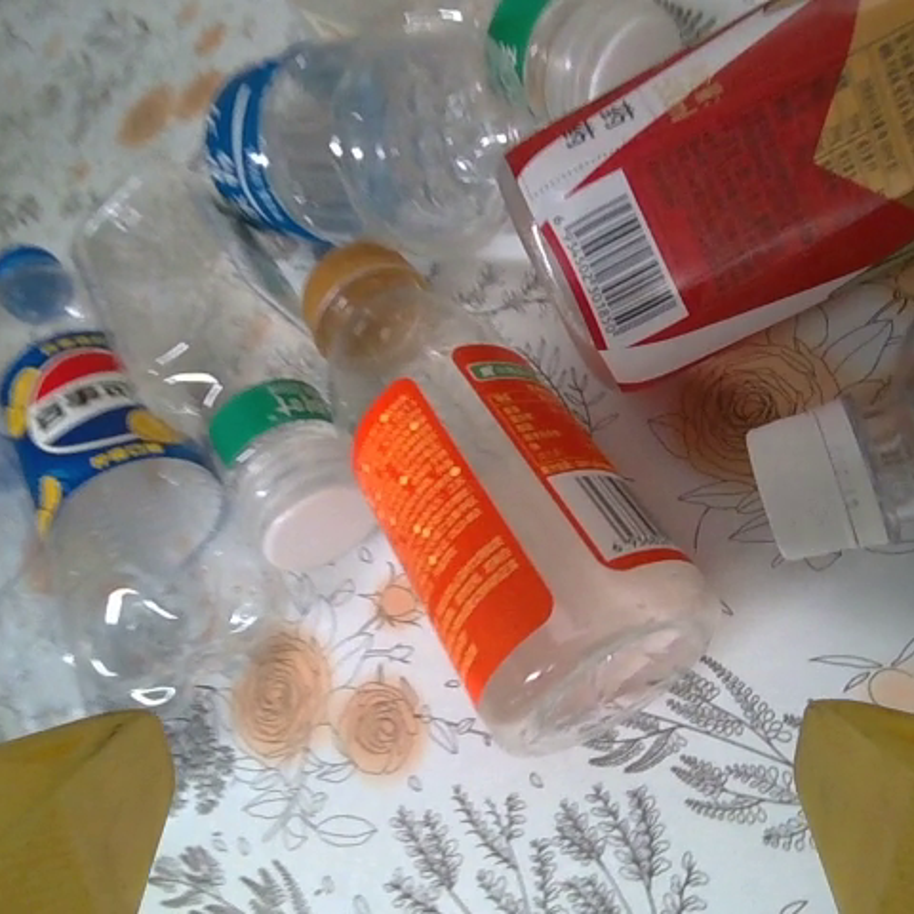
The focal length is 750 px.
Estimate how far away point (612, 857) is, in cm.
18.3
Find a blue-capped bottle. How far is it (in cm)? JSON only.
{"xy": [128, 496], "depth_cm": 22.9}
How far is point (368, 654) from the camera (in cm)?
23.4
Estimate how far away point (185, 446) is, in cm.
24.7
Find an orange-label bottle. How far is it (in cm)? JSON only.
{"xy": [482, 591], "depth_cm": 15.3}
